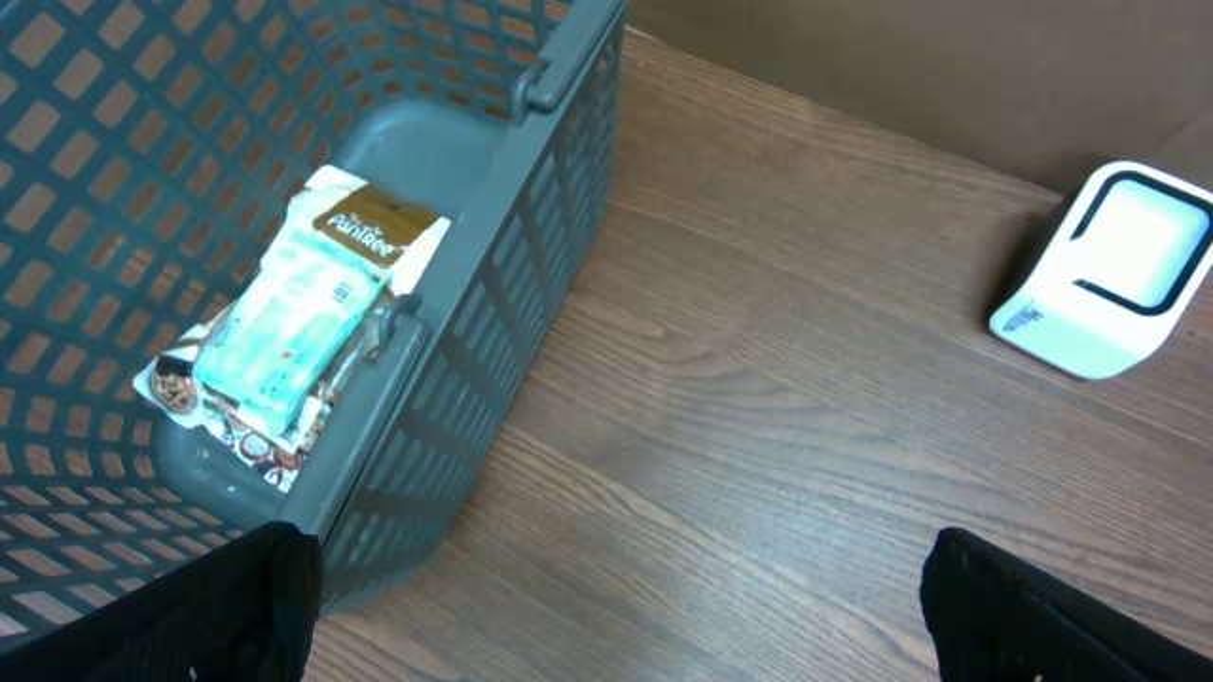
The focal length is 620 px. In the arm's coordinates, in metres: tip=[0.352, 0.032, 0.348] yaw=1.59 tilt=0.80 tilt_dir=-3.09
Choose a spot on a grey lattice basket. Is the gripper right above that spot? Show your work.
Grey lattice basket: pixel (182, 103)
Spot straight below the gripper: (618, 561)
Gap right in the picture ≈ -0.271 m
Gap up in the picture ≈ 0.264 m
Picture right, in the arm's axes = (cos(yaw), sin(yaw)) = (cos(1.59), sin(1.59)) = (-0.019, 1.000)
Picture up, in the arm's axes = (-sin(yaw), cos(yaw)) = (-1.000, -0.019)
Move = gap right × picture right + gap up × picture up = -0.271 × (-0.019, 1.000) + 0.264 × (-1.000, -0.019) = (-0.259, -0.276) m
Target = tip + move = (0.352, 0.032) + (-0.259, -0.276) = (0.093, -0.244) m
Length of the move = √((-0.259)² + (-0.276)²) = 0.378 m
Lined up (within 0.02 m)? 0.378 ≥ 0.02, so no
